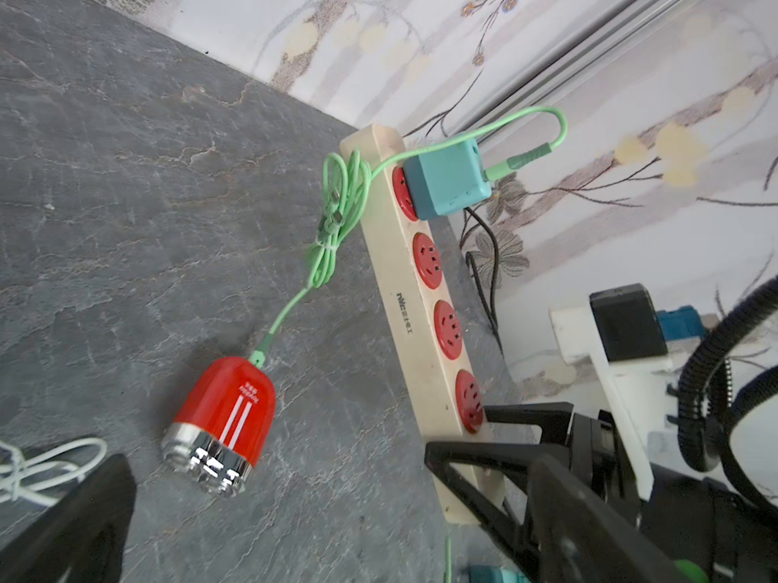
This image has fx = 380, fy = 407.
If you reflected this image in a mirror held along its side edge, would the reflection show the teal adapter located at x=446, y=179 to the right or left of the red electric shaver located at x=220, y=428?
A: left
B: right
A: left
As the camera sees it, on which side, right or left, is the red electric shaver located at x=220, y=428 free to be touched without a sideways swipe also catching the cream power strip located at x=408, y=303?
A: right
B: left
B: left
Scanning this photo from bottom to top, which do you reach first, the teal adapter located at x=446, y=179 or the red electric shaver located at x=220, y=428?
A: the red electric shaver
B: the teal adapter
A: the red electric shaver
